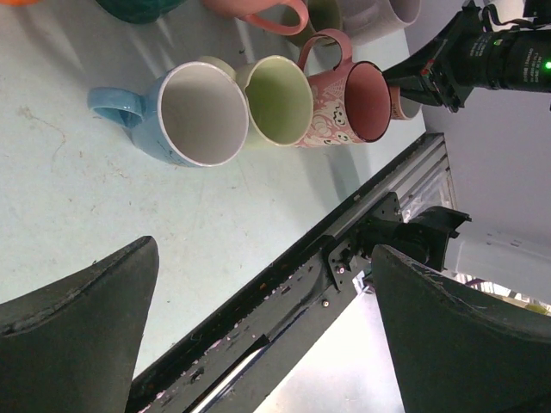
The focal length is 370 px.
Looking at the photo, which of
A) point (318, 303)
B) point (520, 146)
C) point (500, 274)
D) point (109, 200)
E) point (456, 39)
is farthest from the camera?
point (520, 146)

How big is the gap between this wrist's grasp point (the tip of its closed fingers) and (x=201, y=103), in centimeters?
22.2

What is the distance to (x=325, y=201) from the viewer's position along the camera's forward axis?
0.546m

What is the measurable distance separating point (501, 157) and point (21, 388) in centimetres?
80.1

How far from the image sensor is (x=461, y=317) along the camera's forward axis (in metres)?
0.081

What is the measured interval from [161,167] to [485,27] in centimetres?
37.5

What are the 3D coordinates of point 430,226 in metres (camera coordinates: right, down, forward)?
(0.200, 0.026, 0.484)

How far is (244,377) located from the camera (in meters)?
0.460

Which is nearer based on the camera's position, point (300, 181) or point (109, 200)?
point (109, 200)

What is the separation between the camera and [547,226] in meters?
0.710

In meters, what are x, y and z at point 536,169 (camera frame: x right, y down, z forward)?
(0.469, -0.067, 0.671)

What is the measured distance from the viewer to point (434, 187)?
2.445 ft

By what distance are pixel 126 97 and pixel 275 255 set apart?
28.6 cm

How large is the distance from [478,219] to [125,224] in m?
0.730

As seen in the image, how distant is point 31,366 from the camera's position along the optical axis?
0.070 m

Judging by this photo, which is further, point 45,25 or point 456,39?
point 456,39

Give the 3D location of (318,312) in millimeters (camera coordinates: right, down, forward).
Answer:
(61, 155, 539)

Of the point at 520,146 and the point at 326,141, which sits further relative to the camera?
the point at 520,146

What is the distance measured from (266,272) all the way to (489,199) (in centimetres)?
53.5

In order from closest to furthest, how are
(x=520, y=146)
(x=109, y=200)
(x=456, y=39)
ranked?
(x=109, y=200)
(x=456, y=39)
(x=520, y=146)

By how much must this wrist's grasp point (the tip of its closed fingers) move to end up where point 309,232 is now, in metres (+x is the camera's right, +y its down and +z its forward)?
(0.053, 0.019, 0.382)

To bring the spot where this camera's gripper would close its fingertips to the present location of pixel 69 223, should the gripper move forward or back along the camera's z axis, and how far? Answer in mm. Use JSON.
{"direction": "forward", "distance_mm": 174}

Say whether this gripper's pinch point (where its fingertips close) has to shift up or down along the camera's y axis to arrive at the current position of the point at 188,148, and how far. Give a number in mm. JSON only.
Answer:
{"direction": "up", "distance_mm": 70}

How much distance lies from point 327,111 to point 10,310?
14.18 inches

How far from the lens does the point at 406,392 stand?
0.368 feet

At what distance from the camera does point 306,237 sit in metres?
0.528

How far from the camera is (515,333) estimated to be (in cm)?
6.4
